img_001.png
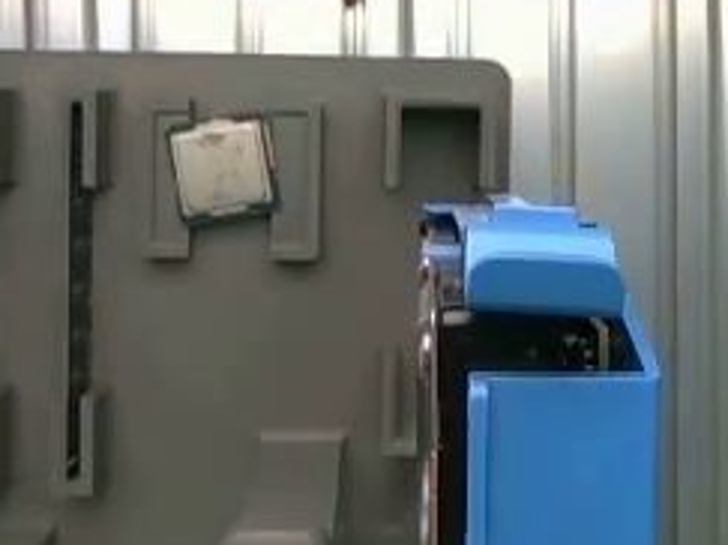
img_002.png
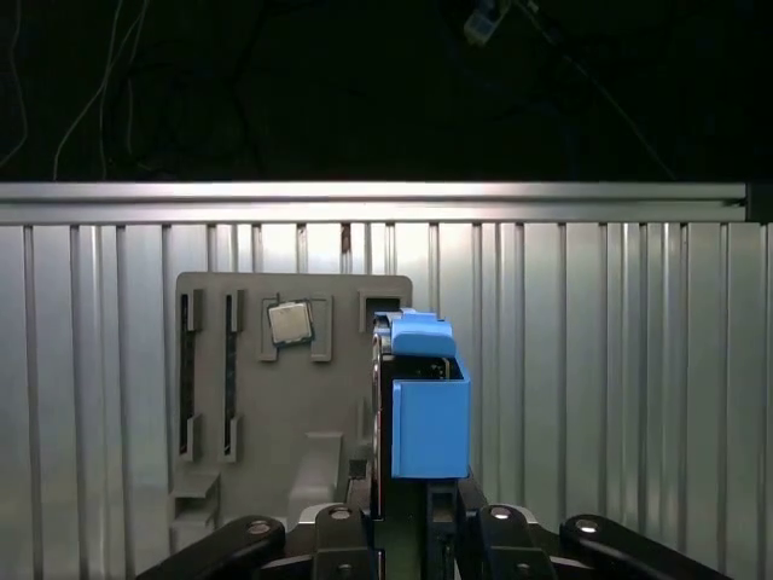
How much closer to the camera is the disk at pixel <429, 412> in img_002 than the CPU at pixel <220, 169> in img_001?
31.5 cm
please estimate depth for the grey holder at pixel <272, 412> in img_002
About 42.5 cm
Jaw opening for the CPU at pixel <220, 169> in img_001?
About 3.7 cm
